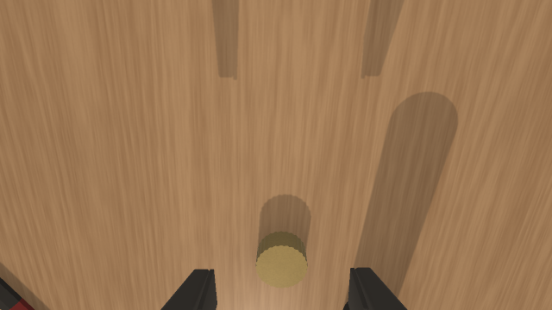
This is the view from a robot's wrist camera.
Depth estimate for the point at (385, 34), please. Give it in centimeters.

12.0 centimeters

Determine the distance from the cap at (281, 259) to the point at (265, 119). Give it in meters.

0.065 meters

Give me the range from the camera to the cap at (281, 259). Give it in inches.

5.6 inches

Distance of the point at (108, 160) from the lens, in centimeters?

13.9 centimeters

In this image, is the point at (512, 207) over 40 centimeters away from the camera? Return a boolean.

False

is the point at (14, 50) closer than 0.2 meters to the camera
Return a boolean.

True

